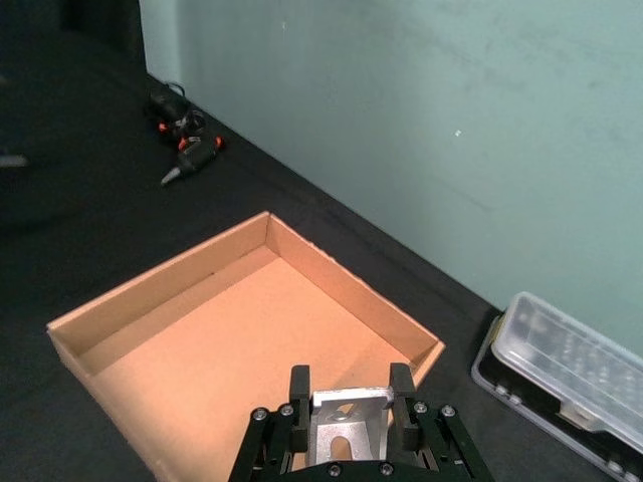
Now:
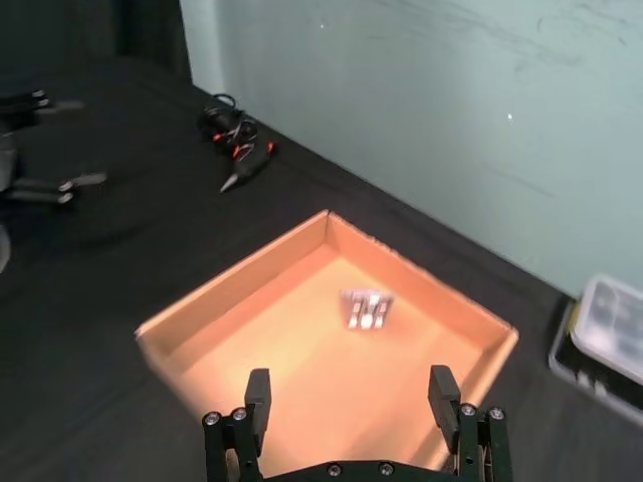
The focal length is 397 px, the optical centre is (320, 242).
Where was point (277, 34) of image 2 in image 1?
[238, 28]
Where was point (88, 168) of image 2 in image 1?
[14, 147]
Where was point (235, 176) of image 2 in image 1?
[178, 169]
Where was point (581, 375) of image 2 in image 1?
[499, 384]
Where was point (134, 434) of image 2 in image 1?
[33, 439]
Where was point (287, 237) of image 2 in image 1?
[224, 236]
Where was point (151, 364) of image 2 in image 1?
[63, 362]
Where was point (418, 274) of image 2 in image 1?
[354, 281]
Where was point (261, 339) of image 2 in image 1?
[188, 340]
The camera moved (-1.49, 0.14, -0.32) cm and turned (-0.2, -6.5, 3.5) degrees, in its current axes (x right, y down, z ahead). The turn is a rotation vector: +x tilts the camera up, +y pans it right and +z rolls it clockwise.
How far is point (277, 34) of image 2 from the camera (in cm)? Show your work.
In image 1: (238, 28)
Lens distortion: small
Without the rotation = (238, 28) rotated by (0.2, 6.5, -3.5) degrees = (271, 34)
Parallax in x = 271 - 277 = -6 px, too small to triangulate
Estimated depth ≈ 85.9 cm
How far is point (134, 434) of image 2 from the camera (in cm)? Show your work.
In image 1: (33, 439)
Lens distortion: small
Without the rotation = (33, 439) rotated by (0.2, 6.5, -3.5) degrees = (108, 438)
Parallax in x = 108 - 134 = -26 px
Pixels from centre = 108 - 320 = -212 px
Depth = (focal length × move right - pixels from centre × move ahead) / parallax = (397 × (-1.49) - (-212) × (-0.32)) / (-26) = (-591.53 - 67.84) / (-26) = -659.37 / (-26) = 25.4 cm
